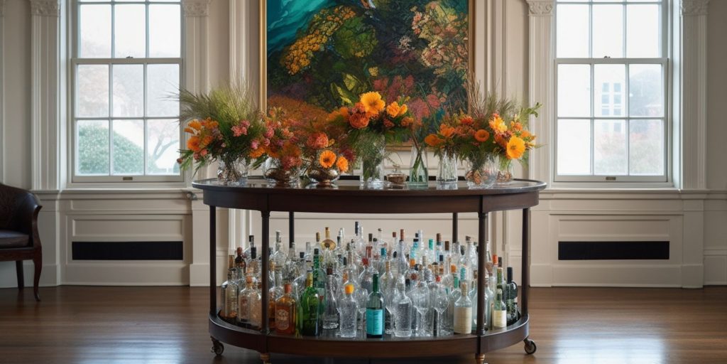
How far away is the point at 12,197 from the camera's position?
6.03 metres

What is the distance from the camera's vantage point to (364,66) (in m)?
6.24

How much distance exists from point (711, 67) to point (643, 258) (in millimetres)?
1636

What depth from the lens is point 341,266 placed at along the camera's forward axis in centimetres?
388

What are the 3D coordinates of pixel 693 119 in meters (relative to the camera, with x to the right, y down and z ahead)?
(2.67, -0.50, 6.24)

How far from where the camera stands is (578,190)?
6.29m

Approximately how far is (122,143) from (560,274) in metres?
3.78

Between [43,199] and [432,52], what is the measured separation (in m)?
3.35

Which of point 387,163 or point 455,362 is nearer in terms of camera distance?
point 455,362

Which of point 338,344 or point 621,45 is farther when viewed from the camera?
point 621,45

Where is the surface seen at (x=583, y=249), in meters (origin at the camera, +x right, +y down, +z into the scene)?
(1.80, 0.55, 6.34)

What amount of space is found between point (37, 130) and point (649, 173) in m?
5.03

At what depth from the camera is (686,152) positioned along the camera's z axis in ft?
20.5

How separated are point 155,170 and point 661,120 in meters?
4.24

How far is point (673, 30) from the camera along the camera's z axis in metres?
6.36

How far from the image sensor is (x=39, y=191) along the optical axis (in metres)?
6.21

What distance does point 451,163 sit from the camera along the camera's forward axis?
3910mm

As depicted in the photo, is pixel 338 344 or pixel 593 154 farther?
pixel 593 154

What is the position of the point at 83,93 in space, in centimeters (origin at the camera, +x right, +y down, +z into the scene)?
(-234, -74, 645)

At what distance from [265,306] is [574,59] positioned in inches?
152

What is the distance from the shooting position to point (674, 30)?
6332 millimetres
